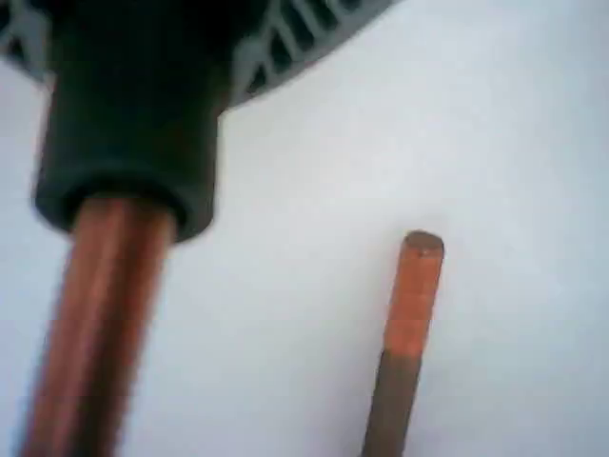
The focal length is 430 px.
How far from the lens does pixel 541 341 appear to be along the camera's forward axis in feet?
0.708

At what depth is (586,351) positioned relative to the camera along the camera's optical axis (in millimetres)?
215

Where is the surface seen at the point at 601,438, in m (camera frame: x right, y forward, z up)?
(0.140, 0.197, -0.100)

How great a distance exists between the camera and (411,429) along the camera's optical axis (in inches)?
7.70

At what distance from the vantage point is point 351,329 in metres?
0.216

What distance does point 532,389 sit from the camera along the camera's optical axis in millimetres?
205

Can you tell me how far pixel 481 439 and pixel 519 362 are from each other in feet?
0.138

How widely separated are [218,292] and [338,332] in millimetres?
63

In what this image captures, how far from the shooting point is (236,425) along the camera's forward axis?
0.192 meters

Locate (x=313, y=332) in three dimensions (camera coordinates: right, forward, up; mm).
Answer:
(7, 214, -55)

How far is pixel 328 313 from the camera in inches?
8.60

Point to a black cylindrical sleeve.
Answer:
[124, 162]

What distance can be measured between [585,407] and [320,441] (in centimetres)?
12.7

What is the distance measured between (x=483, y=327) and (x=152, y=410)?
0.162 meters

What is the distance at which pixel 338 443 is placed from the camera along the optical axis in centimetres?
19.1
